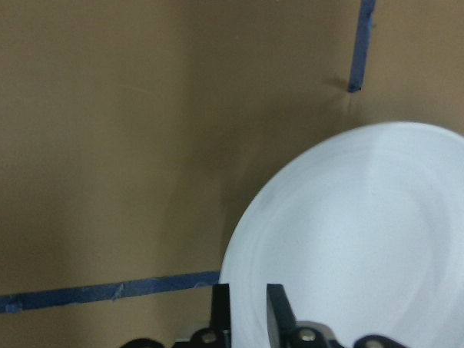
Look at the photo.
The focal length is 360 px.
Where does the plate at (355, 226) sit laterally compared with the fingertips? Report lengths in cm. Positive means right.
7.6

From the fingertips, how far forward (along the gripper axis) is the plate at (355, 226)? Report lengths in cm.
7.7

